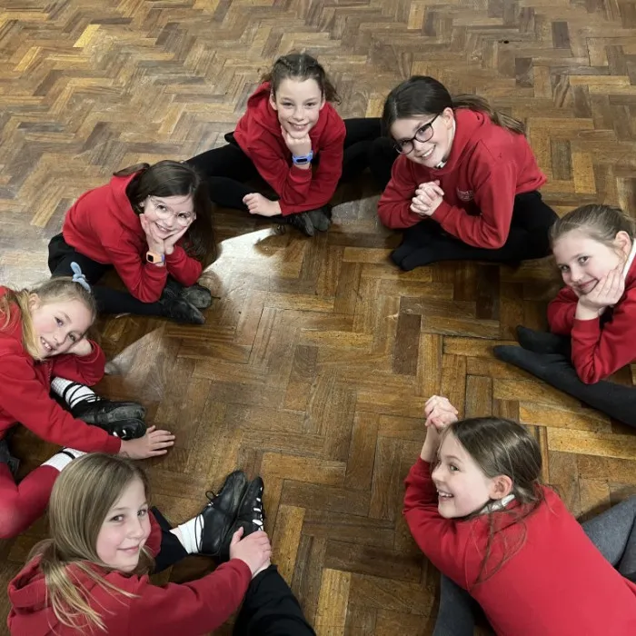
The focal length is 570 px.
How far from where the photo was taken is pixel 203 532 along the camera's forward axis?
1.51 m

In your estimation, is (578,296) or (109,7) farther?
(109,7)

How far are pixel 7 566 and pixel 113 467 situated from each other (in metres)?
0.62

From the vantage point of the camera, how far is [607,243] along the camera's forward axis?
4.84ft

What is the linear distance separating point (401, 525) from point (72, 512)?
0.82m

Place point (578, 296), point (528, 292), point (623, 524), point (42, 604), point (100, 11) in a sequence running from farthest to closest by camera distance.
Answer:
point (100, 11)
point (528, 292)
point (578, 296)
point (623, 524)
point (42, 604)

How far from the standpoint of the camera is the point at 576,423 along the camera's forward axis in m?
1.64

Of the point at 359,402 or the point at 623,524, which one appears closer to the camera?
the point at 623,524

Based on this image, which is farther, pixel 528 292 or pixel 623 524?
pixel 528 292

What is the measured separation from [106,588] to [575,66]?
271cm

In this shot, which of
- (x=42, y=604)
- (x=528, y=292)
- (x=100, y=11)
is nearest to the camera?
(x=42, y=604)

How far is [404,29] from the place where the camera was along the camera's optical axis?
2846mm

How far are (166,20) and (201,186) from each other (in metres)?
1.84

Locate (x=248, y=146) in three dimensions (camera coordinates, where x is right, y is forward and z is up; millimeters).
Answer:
(-246, 1999, 605)

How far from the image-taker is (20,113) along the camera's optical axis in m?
2.64

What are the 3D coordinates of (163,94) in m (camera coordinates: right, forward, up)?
(-0.72, 2.65, 1.04)

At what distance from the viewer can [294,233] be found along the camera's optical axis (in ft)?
7.02

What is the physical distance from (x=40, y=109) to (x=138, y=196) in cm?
137

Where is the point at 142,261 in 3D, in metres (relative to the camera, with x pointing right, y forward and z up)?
(-0.57, 1.85, 0.19)

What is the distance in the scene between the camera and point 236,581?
135 centimetres

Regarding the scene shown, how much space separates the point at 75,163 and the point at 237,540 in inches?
68.7

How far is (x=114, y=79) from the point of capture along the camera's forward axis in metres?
2.75

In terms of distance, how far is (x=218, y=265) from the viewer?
2072mm
